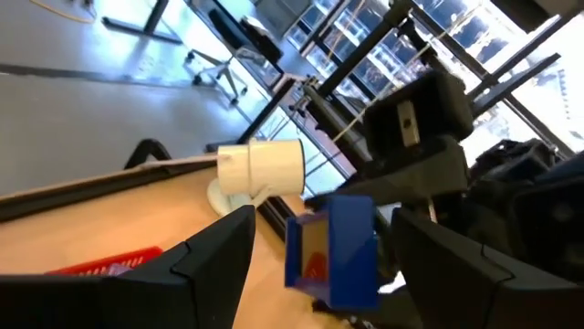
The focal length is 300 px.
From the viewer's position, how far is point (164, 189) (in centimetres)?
50.4

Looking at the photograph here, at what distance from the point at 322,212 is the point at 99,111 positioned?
196.8 centimetres

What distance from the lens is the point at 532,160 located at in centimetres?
22.3

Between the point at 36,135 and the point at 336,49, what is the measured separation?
2776 mm

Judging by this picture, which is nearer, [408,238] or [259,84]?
[408,238]

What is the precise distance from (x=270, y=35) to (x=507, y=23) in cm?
245.8

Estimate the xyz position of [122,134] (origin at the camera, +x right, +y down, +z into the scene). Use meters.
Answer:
(-0.983, -0.186, 1.677)

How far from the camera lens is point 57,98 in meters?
1.546

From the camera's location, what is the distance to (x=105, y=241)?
0.382 meters

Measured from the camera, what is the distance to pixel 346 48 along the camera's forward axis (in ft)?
10.502

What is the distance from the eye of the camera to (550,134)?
2717mm

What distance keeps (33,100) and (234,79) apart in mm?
1847

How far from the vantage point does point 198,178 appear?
57.9 centimetres

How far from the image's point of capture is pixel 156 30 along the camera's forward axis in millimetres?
2803

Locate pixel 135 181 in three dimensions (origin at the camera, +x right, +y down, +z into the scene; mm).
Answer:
(-250, 22, 461)

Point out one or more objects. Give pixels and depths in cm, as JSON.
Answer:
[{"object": "blue block", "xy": [333, 249], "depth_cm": 9.2}]

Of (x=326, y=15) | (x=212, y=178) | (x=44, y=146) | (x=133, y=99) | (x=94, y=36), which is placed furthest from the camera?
(x=326, y=15)

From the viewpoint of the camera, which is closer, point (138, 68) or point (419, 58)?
point (419, 58)
